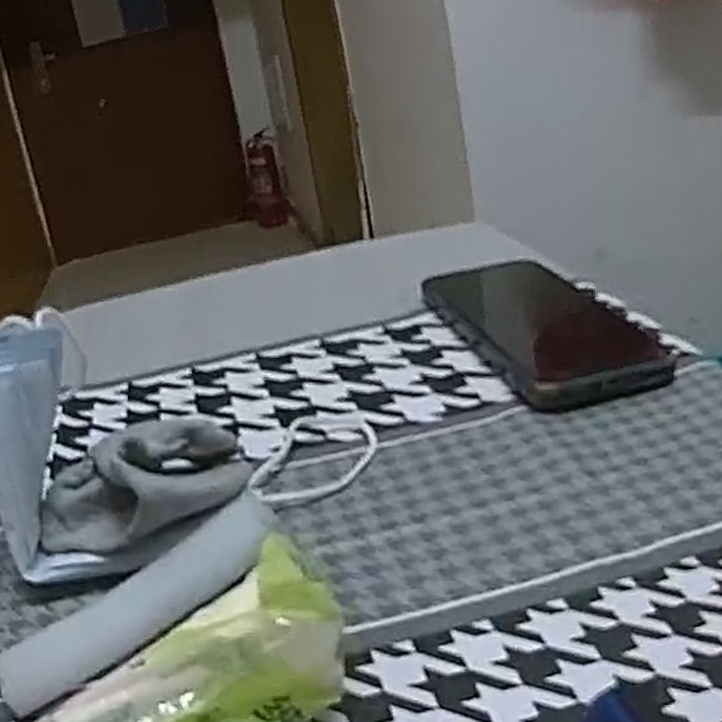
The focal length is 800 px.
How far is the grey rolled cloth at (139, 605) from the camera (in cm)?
26.5
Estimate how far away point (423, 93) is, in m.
1.410
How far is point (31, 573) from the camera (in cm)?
27.9
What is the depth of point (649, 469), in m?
0.277
